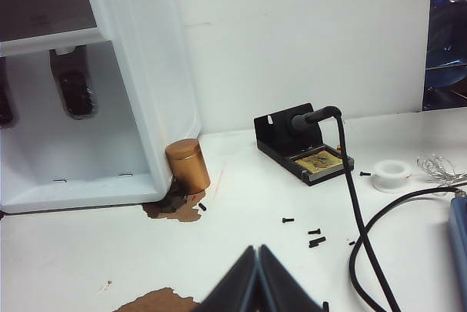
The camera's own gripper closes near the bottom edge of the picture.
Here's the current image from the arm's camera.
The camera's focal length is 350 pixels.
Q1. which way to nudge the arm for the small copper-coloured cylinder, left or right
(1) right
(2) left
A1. (2) left

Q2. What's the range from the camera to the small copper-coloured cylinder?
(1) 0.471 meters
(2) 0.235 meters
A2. (1) 0.471 meters

